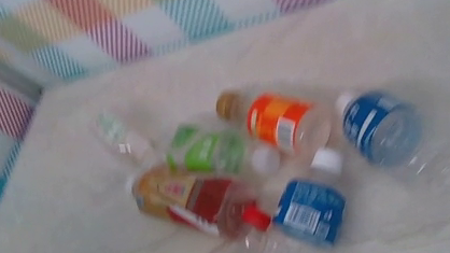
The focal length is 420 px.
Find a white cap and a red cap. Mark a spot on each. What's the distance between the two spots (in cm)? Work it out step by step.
White cap: at (326, 160), depth ≈ 42.8 cm
Red cap: at (252, 215), depth ≈ 43.4 cm
Offset across the image ≈ 9.4 cm
Depth offset = 43.4 - 42.8 = 0.6 cm
Distance = sqrt(offset across the image^2 + depth offset^2) = sqrt(9.4^2 + 0.6^2) = 9.4 cm
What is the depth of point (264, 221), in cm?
43.6
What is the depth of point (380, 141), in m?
0.397
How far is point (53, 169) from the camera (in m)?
0.738
